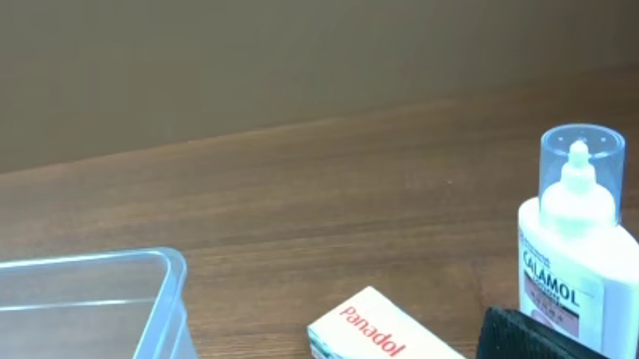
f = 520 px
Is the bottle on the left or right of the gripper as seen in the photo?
right
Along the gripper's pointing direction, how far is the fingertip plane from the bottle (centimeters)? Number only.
10.1
